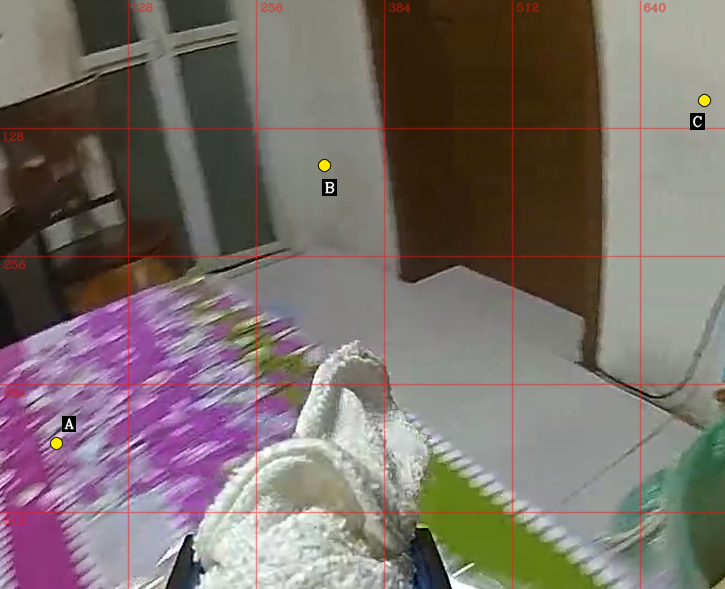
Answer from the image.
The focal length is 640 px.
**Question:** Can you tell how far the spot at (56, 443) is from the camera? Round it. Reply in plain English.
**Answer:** From the viewpoint of this photo, the spot at (56, 443) is 0.4 m away.

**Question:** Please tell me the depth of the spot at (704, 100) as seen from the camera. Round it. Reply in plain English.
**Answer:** From the viewpoint of this photo, the spot at (704, 100) is 1.3 m away.

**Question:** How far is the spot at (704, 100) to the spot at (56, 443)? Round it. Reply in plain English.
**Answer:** Measured point to point, the spot at (704, 100) and the spot at (56, 443) are 1.5 m apart.

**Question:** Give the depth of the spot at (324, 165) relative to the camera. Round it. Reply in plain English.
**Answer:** Measured from the camera, the spot at (324, 165) is 2.7 m away.

